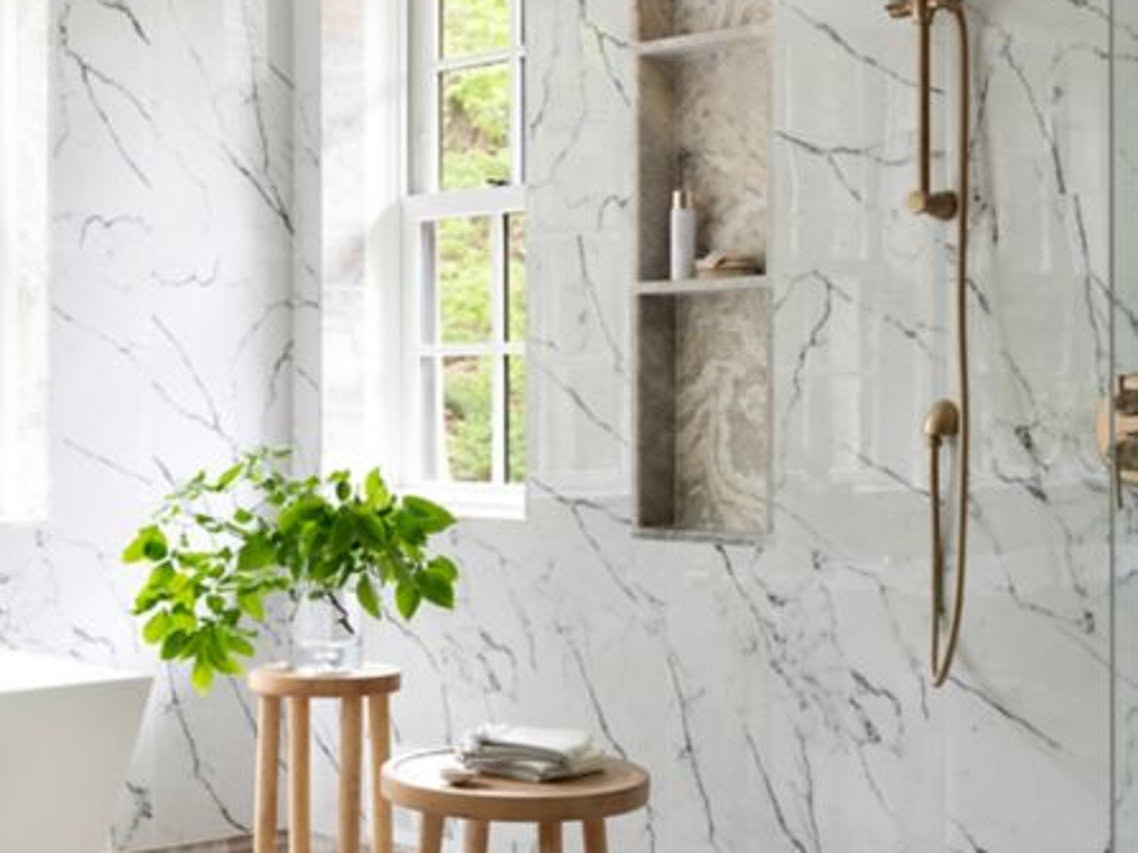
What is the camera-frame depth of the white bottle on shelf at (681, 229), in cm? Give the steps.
Opposite edges: (682, 187), (682, 283)
Real span parallel to the image plane ~ 19.5 cm
Span in pixels = 283 - 187 = 96 px
Focal length ~ 2270 px
Depth = focal length * real span / span in pixels = 2270 * 19.5 / 96 = 461.1 cm
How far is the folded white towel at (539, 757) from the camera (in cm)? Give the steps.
Opposite edges: (457, 749), (604, 760)
Real span parallel to the image plane ~ 25.5 cm
Span in pixels = sqrt((604 - 457)**2 + (760 - 749)**2) = 147 px
Depth = focal length * real span / span in pixels = 2270 * 25.5 / 147 = 393.8 cm
